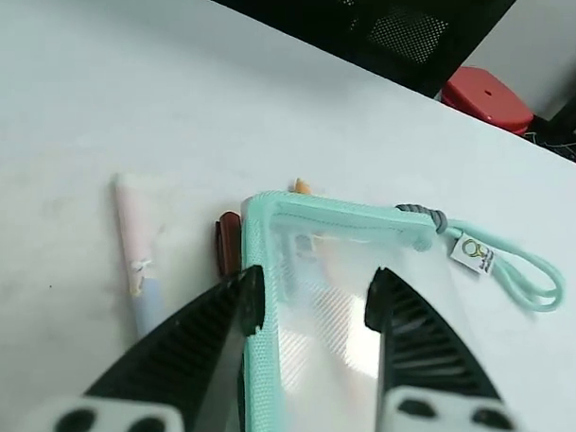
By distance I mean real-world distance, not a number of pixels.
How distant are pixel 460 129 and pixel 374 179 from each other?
0.450 ft

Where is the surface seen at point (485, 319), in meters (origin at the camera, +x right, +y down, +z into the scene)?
(0.126, 0.066, 0.270)

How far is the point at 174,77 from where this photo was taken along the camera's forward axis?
0.319 metres

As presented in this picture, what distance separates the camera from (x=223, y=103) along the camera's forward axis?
318mm

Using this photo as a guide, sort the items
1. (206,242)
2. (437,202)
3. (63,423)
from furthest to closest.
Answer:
(437,202)
(206,242)
(63,423)

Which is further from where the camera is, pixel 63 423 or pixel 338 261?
pixel 338 261

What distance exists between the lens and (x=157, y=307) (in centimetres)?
20.5

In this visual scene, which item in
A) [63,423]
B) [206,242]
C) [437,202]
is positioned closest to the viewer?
[63,423]

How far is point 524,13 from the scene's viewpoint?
1654 millimetres

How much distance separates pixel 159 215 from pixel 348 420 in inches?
5.75

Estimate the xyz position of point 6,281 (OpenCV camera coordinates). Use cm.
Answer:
(-12.7, 2.9, 19.5)

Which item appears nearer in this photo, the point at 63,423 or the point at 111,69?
the point at 63,423

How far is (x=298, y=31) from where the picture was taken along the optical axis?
0.498m

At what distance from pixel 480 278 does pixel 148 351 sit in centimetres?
25.8

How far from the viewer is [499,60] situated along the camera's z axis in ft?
5.903

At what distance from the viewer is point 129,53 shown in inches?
12.59

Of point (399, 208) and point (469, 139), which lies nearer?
point (399, 208)

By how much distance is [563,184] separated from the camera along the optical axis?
0.399 metres

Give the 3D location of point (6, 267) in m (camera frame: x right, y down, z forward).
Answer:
(-0.129, 0.024, 0.199)

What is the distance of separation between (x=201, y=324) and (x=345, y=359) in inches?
5.69

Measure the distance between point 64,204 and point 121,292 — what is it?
59mm

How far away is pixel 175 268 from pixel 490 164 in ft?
0.966

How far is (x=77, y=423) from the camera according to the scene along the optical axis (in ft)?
0.230
